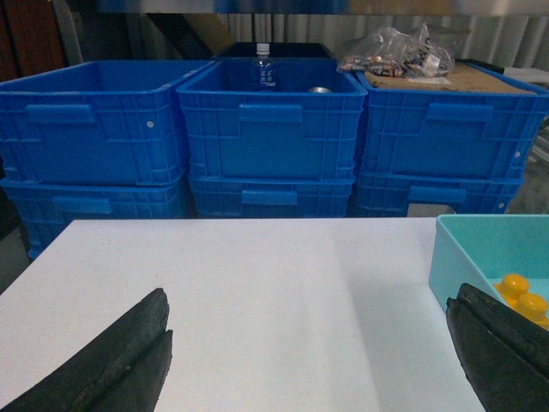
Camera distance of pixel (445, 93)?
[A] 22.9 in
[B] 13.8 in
[A]
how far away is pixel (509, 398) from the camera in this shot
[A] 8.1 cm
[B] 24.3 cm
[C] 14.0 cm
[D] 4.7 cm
[A]
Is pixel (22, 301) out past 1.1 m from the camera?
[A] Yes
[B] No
[B]
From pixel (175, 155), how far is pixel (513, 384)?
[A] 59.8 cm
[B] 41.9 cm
[A]
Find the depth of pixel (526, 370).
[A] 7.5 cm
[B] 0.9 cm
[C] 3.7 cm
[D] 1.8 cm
[A]
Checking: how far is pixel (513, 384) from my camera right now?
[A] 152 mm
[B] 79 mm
[B]
